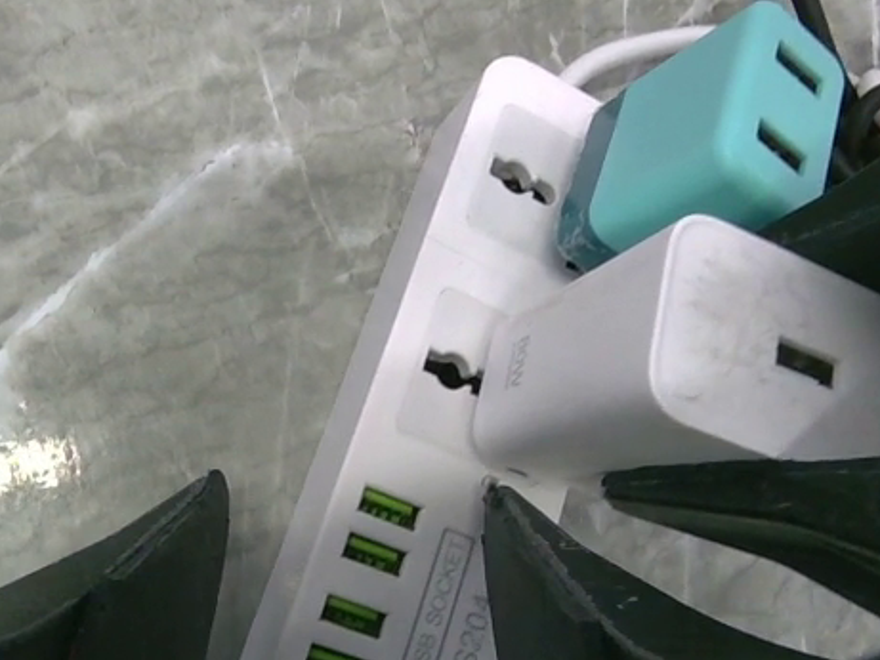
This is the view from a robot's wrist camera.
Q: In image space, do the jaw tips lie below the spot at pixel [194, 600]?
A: No.
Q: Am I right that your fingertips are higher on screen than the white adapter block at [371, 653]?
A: Yes.
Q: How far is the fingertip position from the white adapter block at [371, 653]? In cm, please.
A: It's 3.0 centimeters.
